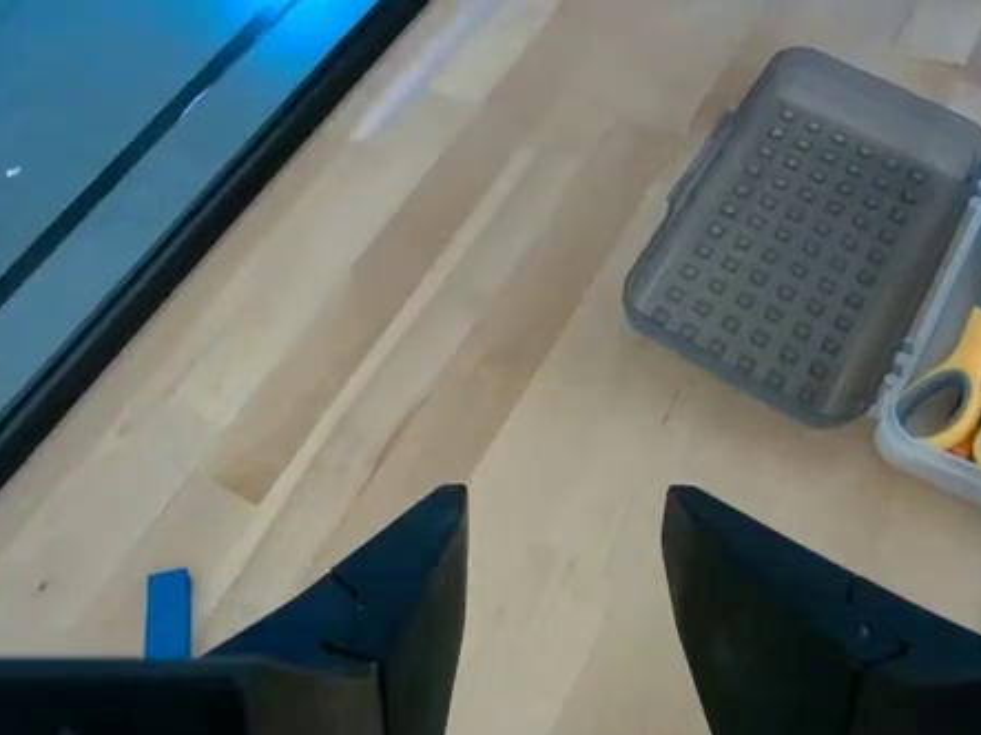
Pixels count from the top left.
If a robot mixed up left and right and fetched what it thought was the right one of the yellow-handled scissors at 957,408 and the small blue eraser at 169,585 in this image, which would it bring, the small blue eraser at 169,585 or the yellow-handled scissors at 957,408?
A. the yellow-handled scissors
B. the small blue eraser
B
Turn this picture upside down. Is the yellow-handled scissors at 957,408 then on the left or right of the small blue eraser at 169,585?
A. right
B. left
B
